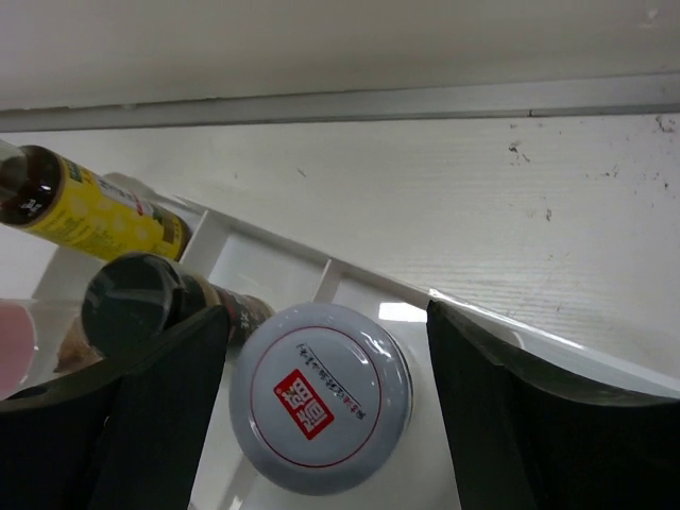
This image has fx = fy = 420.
- Work out how far the white-lidded jar at 319,409 is from the camera's viewpoint. No need to be exact.
- 14 cm
- In this picture, how far from the camera is the tray at 553,343? No need to be exact.
- 18 cm
- Identify the one closer to the camera: the yellow bottle at 96,218 or the spot at pixel 333,282.
- the yellow bottle at 96,218
- Please tell me whether the spot at pixel 105,479 or the dark-capped bottle at 132,303 is farther from the camera.
- the dark-capped bottle at 132,303
- depth from camera for the spot at pixel 570,72
No need to be exact.
- 26 cm
- Guess how far the spot at pixel 187,473 is from the lens. No need to be exact.
- 11 cm
- Work out whether the spot at pixel 91,164 or the spot at pixel 573,234 is the more distant one.
- the spot at pixel 91,164
